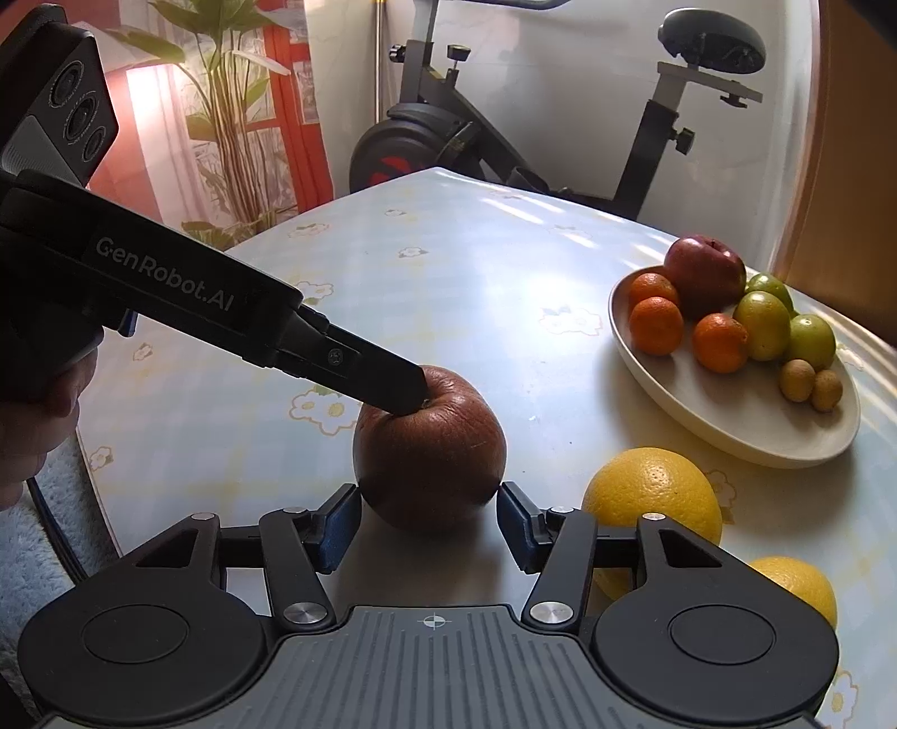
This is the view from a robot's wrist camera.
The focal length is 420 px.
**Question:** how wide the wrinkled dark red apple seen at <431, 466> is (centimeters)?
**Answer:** Around 4.9 cm

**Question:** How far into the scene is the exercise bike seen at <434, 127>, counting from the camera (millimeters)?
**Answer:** Around 864 mm

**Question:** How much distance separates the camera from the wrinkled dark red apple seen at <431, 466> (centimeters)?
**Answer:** Around 11.9 cm

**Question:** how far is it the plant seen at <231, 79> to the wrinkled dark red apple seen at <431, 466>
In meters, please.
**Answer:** Around 0.814 m

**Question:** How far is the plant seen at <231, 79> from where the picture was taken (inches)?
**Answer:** Around 21.4 in

